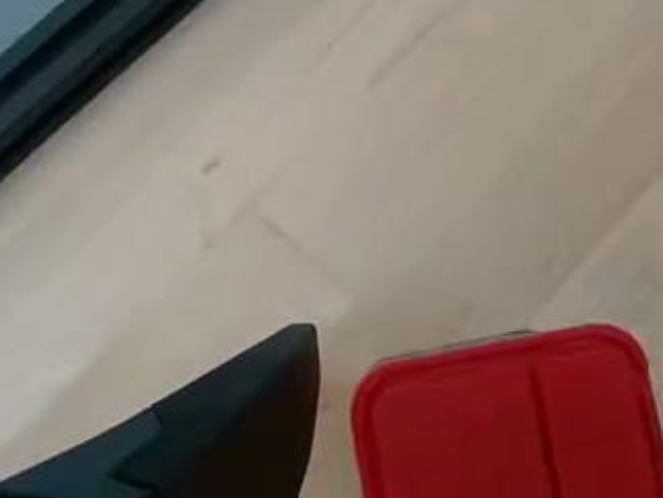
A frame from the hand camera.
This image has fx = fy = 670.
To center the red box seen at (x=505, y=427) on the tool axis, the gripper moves 0.005 metres to the right and 0.026 metres down.
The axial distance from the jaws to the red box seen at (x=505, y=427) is 0.020 metres.
